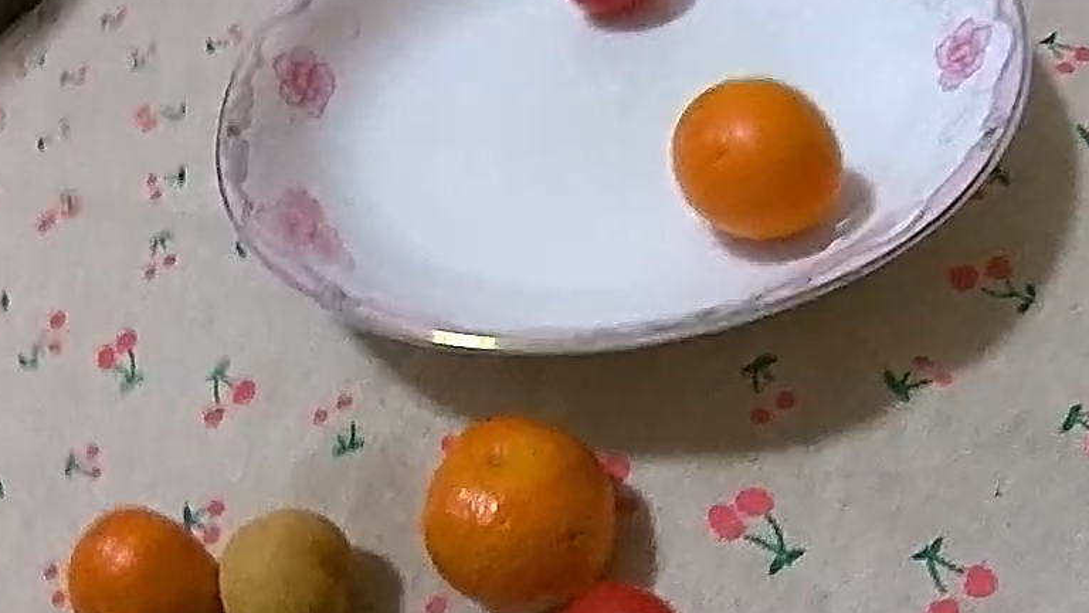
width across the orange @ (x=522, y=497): 3 centimeters.
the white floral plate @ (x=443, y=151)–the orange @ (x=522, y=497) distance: 11 centimeters.
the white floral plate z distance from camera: 25 centimeters.
